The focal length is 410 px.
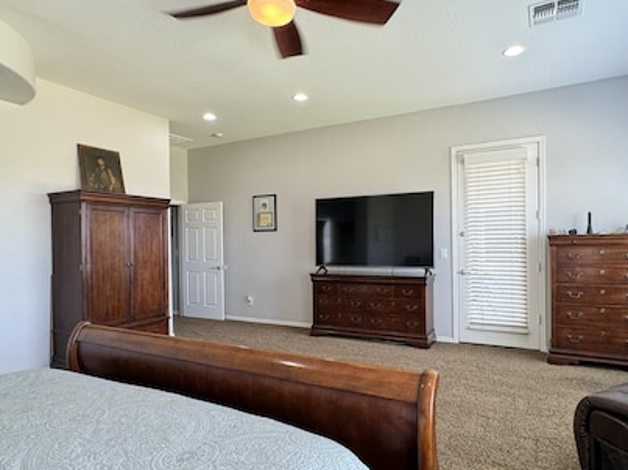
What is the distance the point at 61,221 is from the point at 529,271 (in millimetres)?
4791

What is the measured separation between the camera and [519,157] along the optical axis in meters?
4.47

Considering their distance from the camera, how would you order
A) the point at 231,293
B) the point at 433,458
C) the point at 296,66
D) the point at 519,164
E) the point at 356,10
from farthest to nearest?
1. the point at 231,293
2. the point at 519,164
3. the point at 296,66
4. the point at 356,10
5. the point at 433,458

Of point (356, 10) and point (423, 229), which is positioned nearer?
point (356, 10)

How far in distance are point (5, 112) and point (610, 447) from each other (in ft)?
16.5

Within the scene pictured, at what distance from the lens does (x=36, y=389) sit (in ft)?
5.00

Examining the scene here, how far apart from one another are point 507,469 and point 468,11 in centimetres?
288

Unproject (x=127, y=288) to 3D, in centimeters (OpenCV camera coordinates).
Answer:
(-183, 54, 410)

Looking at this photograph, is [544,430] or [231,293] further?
[231,293]

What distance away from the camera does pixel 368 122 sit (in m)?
5.41

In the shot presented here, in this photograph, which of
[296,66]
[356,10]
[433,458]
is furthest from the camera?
[296,66]

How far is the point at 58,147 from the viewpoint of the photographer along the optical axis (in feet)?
13.9

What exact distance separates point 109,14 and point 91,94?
179 centimetres

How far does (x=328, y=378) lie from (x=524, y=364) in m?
3.32

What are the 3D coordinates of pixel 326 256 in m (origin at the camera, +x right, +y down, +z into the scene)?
(0.18, 0.29, 5.49)

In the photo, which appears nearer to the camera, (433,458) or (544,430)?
(433,458)

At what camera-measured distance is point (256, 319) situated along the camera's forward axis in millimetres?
6283

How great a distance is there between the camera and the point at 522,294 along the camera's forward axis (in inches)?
175

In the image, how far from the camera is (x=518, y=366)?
3.84m

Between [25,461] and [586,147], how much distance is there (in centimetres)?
496

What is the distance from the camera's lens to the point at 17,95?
3661mm

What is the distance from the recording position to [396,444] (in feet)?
4.02

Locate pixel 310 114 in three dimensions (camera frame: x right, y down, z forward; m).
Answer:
(-0.03, -1.50, 5.20)
